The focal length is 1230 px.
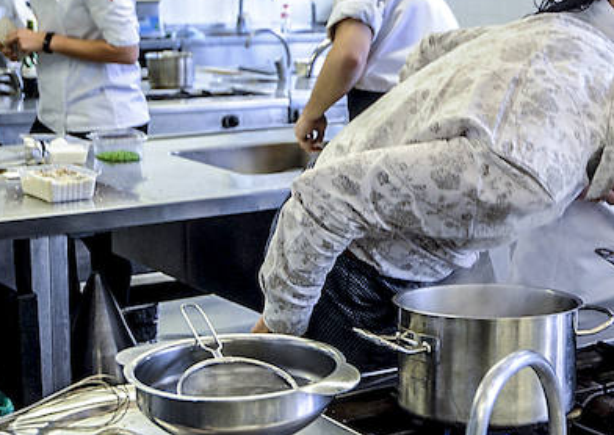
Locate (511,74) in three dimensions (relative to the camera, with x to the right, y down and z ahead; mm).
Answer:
(319, -224, 1892)

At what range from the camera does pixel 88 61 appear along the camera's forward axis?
4205 millimetres

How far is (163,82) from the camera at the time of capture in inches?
221

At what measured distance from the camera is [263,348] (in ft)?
5.60

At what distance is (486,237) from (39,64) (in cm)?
270

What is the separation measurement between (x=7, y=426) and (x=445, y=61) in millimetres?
924

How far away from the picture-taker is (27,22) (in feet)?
24.8

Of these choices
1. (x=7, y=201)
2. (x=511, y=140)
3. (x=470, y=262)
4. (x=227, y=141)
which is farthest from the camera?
(x=227, y=141)

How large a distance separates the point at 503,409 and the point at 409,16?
2.75 m

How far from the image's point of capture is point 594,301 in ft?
7.83

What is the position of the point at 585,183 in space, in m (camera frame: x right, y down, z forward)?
(0.45, -0.05, 1.95)

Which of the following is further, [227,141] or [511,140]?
[227,141]

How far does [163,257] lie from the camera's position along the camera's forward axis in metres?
3.64

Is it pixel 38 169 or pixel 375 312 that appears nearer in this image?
pixel 375 312

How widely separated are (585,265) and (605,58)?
1.80 ft

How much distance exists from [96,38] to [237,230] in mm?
1167

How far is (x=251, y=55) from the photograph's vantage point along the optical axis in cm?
858

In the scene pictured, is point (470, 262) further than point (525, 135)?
Yes

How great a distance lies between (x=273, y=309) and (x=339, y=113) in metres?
3.17

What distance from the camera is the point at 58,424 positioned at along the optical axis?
66.4 inches

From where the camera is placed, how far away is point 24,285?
3064mm

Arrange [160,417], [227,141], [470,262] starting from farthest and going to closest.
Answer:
[227,141] → [470,262] → [160,417]

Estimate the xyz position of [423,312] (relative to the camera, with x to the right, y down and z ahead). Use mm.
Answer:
(162, 131, 1703)
